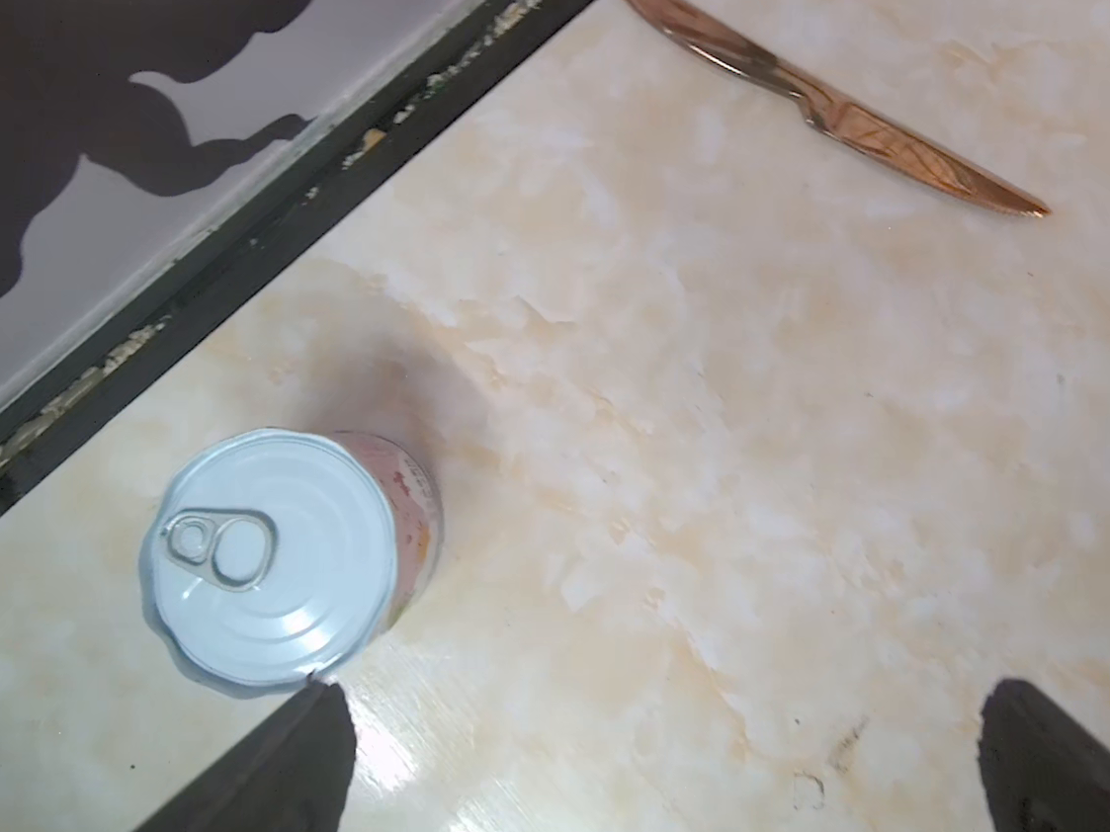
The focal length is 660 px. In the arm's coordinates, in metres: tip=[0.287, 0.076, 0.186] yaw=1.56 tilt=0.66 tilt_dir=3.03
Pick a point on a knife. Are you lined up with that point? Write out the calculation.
Knife: at (827, 103)
Where the gripper would land if it went straight down: (613, 573)
Error right in the picture ~ 0.096 m
Error up in the picture ~ 0.192 m
Picture right, in the arm's axes = (cos(yaw), sin(yaw)) = (cos(1.56), sin(1.56)) = (0.011, 1.000)
Picture up, in the arm's axes = (-sin(yaw), cos(yaw)) = (-1.000, 0.011)
Move = error right * picture right + error up * picture up = 0.096 * (0.011, 1.000) + 0.192 * (-1.000, 0.011) = (-0.191, 0.098) m
Target = tip + move = (0.287, 0.076) + (-0.191, 0.098) = (0.096, 0.174) m
Distance to move = sqrt((-0.191)**2 + 0.098**2) = 0.215 m
Lined up (within 0.02 m)? 0.215 >= 0.02, so no
